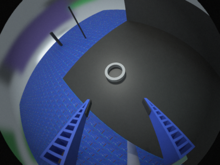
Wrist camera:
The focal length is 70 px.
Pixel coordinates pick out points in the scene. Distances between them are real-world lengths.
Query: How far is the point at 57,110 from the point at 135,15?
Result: approx 2.084 m
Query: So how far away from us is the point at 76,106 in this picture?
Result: It's about 1.231 m away.
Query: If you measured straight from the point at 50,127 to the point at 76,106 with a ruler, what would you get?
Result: Best guess: 1.022 m.
